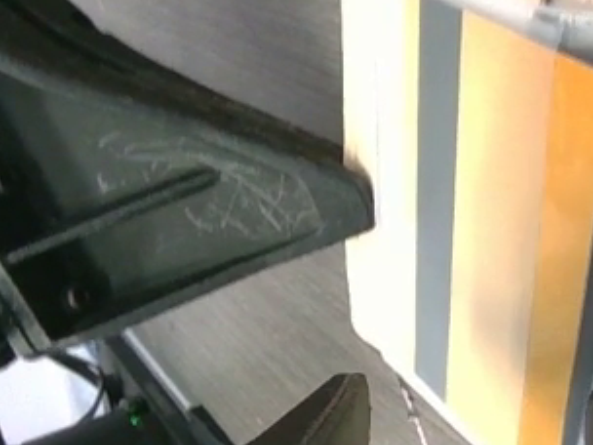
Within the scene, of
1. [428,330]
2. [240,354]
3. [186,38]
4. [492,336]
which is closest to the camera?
[492,336]

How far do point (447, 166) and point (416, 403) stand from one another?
0.078 metres

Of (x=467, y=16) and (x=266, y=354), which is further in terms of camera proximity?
(x=266, y=354)

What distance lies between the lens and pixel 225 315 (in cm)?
33.3

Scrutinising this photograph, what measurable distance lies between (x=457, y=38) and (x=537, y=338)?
0.054 meters

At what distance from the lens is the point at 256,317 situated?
0.304 meters

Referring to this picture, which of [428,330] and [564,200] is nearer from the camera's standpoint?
[564,200]

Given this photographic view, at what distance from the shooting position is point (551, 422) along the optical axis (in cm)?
14.6

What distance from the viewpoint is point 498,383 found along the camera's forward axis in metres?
0.159

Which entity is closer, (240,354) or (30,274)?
(30,274)

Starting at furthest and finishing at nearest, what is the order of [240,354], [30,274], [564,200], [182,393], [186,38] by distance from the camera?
1. [182,393]
2. [240,354]
3. [186,38]
4. [30,274]
5. [564,200]

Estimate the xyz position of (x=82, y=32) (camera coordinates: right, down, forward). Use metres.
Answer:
(-0.046, -0.042, 0.209)

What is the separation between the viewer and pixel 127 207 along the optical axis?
0.646ft

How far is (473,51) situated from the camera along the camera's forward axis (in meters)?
0.141

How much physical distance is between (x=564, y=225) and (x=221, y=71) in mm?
161

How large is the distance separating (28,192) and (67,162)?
0.012 meters

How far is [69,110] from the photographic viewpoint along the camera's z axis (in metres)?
0.196

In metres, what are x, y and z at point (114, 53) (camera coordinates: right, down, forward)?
(-0.039, -0.037, 0.207)

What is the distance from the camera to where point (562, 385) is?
13.9 cm

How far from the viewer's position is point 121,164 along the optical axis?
0.648 feet

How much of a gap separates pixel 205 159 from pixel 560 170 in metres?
0.088

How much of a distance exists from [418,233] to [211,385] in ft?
0.739

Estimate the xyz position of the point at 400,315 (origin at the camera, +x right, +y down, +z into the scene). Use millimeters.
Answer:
(24, 21, 189)
